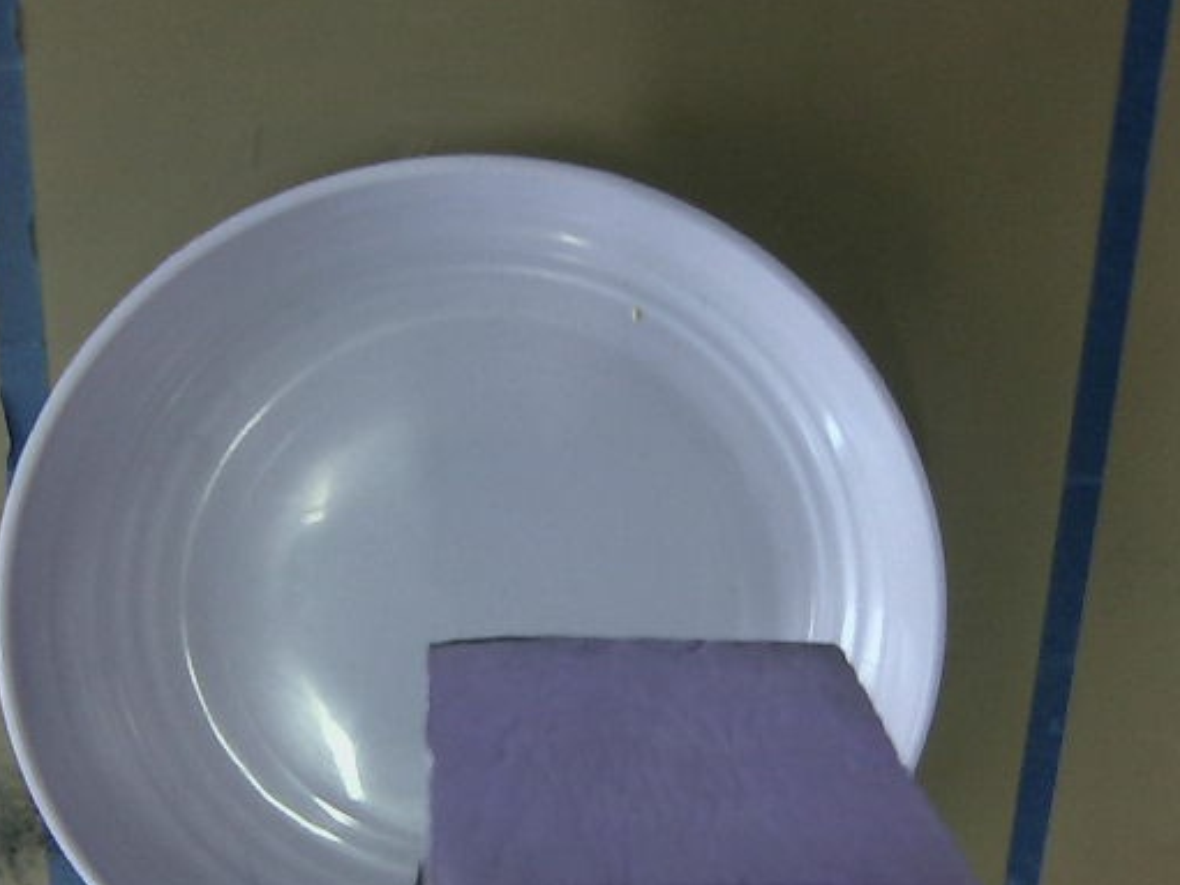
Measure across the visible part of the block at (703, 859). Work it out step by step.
True size: about 6.1 cm
Edge pixels: (428, 859), (964, 859)
Size in the image = 964 - 428 = 536 px
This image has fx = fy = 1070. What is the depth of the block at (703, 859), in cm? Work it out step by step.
Depth = focal length * true size / size in the image = 1070 * 6.1 / 536 = 12.2 cm
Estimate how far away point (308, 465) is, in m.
0.236
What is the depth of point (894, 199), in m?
0.238
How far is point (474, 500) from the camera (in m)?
0.242
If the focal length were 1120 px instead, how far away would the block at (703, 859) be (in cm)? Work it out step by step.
Depth = focal length * true size / size in the image = 1120 * 6.1 / 536 = 12.7 cm
